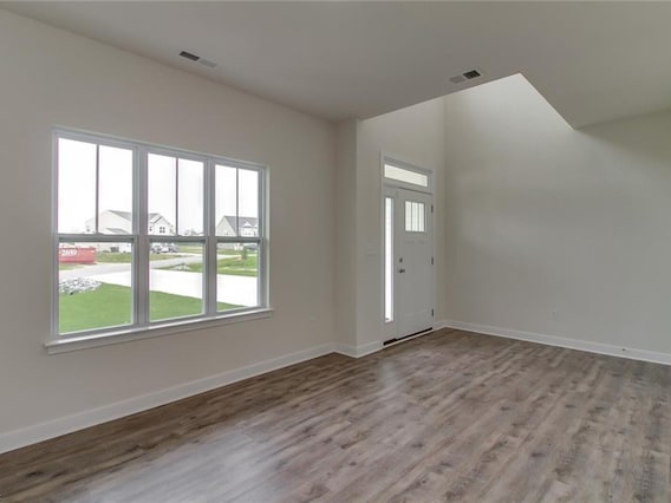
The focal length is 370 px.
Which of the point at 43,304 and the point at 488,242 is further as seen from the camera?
the point at 488,242

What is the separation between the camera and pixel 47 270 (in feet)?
8.48

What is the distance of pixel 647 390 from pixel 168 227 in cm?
465

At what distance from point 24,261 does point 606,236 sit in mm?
5823

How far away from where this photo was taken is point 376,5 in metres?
2.28

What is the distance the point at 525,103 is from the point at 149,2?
4797 mm

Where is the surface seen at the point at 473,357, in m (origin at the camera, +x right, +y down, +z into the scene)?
(1.67, 1.28, 4.44)

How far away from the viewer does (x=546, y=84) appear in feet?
11.2

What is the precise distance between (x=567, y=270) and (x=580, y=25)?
130 inches

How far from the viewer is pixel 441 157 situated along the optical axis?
5.96m

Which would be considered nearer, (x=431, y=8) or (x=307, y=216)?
(x=431, y=8)

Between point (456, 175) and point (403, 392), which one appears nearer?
point (403, 392)

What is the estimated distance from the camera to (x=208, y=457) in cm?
234

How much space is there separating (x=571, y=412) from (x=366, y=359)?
6.83 feet

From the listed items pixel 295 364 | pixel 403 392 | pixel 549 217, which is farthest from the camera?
pixel 549 217

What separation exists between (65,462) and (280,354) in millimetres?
2073

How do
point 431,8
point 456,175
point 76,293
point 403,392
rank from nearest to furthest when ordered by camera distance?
point 431,8 < point 76,293 < point 403,392 < point 456,175

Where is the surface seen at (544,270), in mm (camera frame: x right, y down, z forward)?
(2865, 268, 5039)

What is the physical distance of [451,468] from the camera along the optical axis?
222 cm

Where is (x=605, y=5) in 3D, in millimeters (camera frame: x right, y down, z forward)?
(1663, -1517, 2255)

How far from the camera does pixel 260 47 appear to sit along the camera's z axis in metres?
2.81

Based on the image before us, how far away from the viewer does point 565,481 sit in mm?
2100

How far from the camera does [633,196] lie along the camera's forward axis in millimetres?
4348
